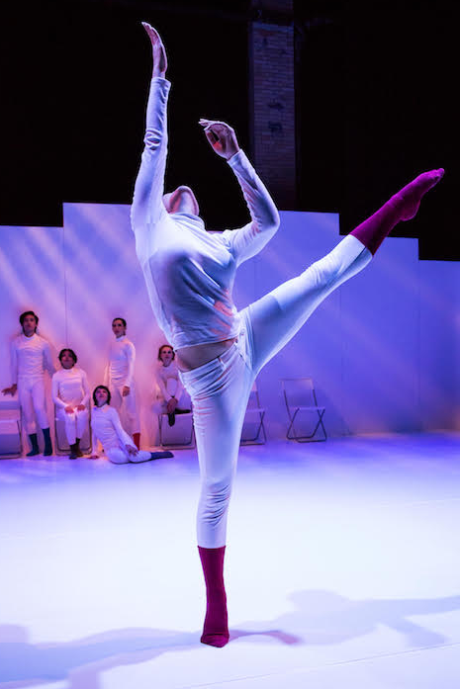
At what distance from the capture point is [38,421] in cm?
682

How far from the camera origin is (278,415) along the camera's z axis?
7.66 metres

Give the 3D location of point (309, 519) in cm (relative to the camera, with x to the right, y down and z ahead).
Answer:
(49, 108, 374)

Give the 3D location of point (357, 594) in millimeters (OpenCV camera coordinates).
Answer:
(526, 1032, 2496)

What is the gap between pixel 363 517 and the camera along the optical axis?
3.74 metres

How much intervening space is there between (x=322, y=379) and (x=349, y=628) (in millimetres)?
5754

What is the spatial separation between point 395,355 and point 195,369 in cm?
657

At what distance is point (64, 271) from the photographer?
7065 mm

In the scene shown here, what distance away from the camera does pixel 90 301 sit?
7.12 m

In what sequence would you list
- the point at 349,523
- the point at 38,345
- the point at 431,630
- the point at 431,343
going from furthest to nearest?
1. the point at 431,343
2. the point at 38,345
3. the point at 349,523
4. the point at 431,630

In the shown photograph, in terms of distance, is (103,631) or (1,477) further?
(1,477)

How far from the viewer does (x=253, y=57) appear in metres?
8.99

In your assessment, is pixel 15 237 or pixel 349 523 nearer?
pixel 349 523

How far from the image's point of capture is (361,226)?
216 cm

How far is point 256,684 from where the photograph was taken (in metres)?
1.76

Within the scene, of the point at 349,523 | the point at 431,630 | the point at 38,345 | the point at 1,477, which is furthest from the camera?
the point at 38,345

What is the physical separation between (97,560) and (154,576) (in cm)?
41

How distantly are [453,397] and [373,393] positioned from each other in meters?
1.29

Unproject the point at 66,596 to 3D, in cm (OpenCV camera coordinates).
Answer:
(-68, 106, 254)

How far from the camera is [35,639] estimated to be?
215 cm

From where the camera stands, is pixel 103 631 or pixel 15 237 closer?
pixel 103 631

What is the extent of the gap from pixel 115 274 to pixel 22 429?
208 centimetres

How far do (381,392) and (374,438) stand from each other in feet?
2.49
